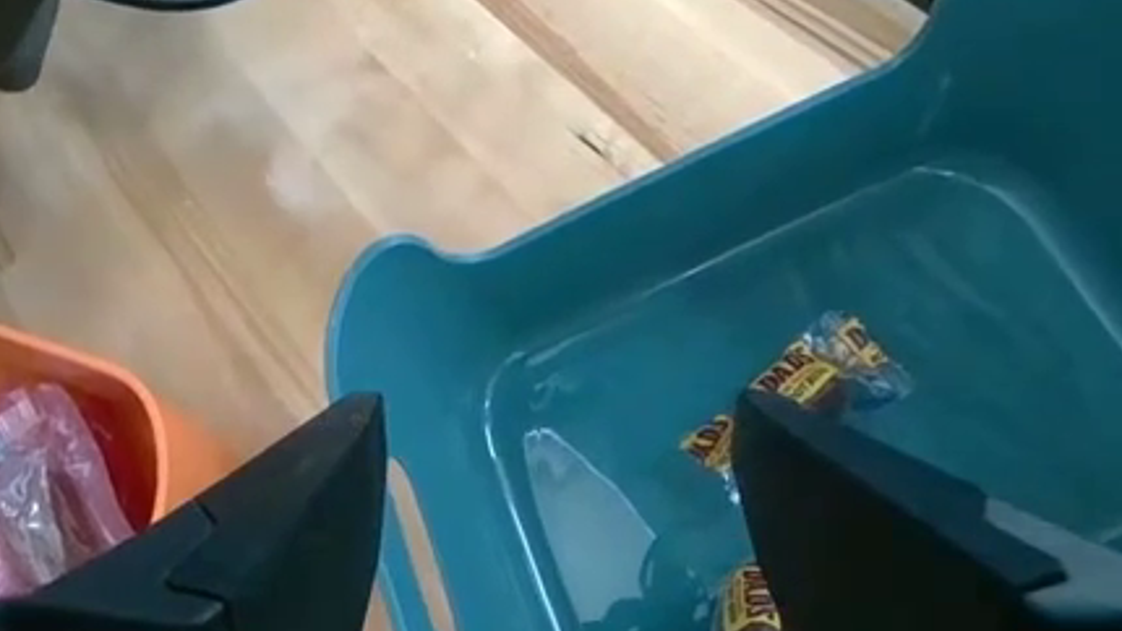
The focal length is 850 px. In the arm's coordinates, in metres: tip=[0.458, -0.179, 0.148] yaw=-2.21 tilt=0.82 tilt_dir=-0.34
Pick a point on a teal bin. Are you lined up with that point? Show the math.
Teal bin: pixel (998, 45)
Going straight down, the gripper lands at: (686, 546)
Error right in the image ≈ 0.091 m
Error up in the image ≈ 0.111 m
Image right, in the arm's axes = (cos(yaw), sin(yaw)) = (cos(-2.21), sin(-2.21)) = (-0.597, -0.803)
Image up, in the arm's axes = (-sin(yaw), cos(yaw)) = (0.803, -0.597)
Move = error right × image right + error up × image up = 0.091 × (-0.597, -0.803) + 0.111 × (0.803, -0.597) = (0.035, -0.139) m
New position = tip + move = (0.458, -0.179) + (0.035, -0.139) = (0.493, -0.318) m
Distance to move = √(0.035² + (-0.139)²) = 0.143 m
Lined up (within 0.02 m)? 0.143 ≥ 0.02, so no
